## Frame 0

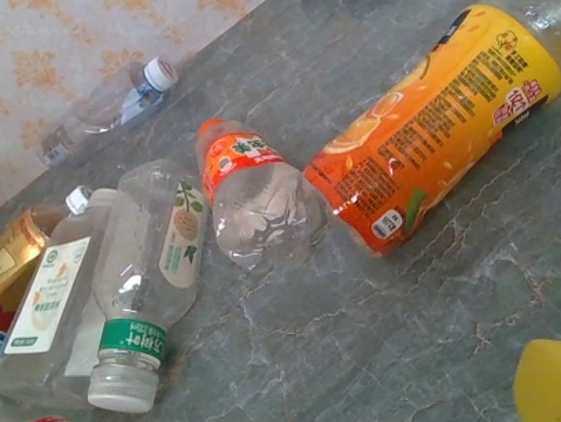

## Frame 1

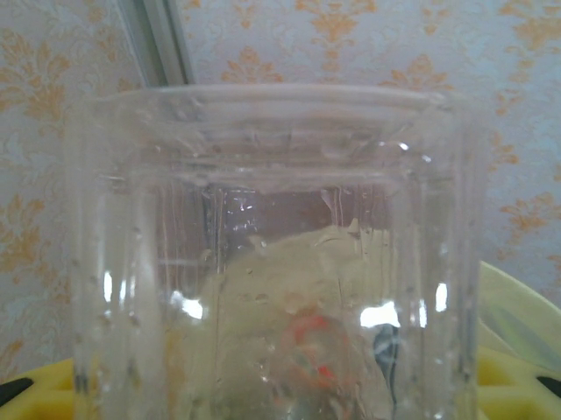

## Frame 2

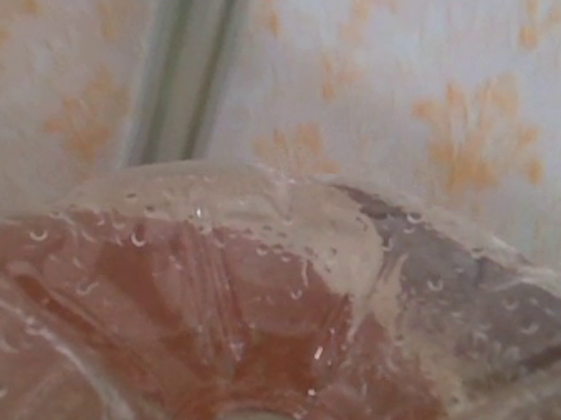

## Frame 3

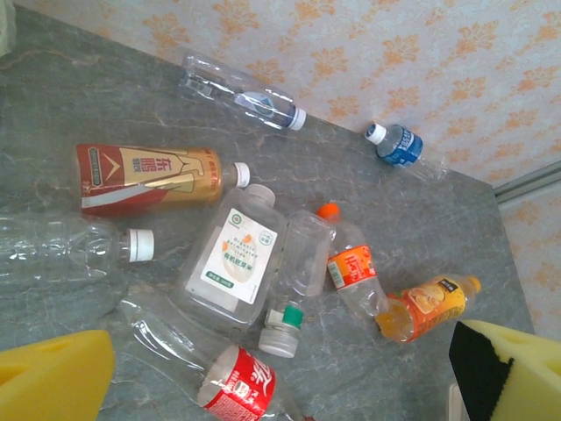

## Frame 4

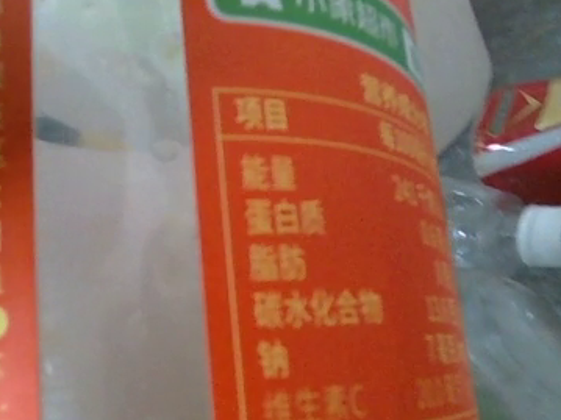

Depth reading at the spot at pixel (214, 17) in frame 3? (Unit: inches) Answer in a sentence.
The spot at pixel (214, 17) in frame 3 sits about 16.7 inches away.
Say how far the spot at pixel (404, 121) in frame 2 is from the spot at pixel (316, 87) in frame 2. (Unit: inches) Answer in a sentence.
I'd say 1.9 inches.
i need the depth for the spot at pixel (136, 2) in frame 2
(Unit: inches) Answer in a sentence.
Its depth is about 12.1 inches.
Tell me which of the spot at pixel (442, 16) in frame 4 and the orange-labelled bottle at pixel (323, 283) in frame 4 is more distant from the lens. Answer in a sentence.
It's the spot at pixel (442, 16) in frame 4.
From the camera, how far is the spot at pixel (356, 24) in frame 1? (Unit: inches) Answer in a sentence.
The spot at pixel (356, 24) in frame 1 sits about 10.3 inches away.
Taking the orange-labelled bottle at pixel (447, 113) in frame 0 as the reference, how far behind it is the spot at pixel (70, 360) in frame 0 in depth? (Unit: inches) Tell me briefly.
About 3.8 inches.
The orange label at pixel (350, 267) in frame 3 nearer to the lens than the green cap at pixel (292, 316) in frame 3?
No.
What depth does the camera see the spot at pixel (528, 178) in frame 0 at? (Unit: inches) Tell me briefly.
10.7 inches.
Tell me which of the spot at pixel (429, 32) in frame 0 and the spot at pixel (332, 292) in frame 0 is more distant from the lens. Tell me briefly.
The spot at pixel (429, 32) in frame 0, by depth.
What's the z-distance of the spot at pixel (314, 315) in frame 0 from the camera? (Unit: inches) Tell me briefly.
Depth: 12.2 inches.
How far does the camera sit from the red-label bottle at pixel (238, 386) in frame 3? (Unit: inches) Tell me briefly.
Estimated at 11.8 inches.
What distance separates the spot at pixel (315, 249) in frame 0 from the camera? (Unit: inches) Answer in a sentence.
The spot at pixel (315, 249) in frame 0 sits about 13.1 inches away.
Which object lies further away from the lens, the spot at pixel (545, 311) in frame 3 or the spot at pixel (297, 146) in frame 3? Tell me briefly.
Looks like the spot at pixel (545, 311) in frame 3.
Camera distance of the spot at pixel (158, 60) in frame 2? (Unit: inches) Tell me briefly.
Around 13.0 inches.
